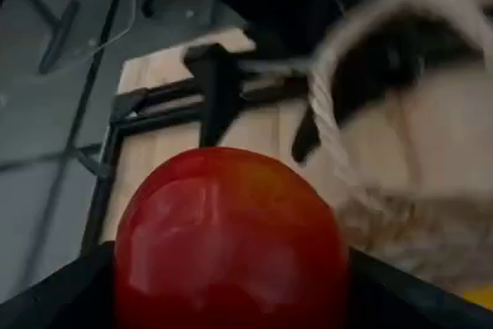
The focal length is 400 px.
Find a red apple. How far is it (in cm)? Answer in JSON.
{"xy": [226, 278], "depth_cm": 7.6}
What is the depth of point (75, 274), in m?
0.081
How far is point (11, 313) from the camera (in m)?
0.065
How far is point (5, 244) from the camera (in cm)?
201.1
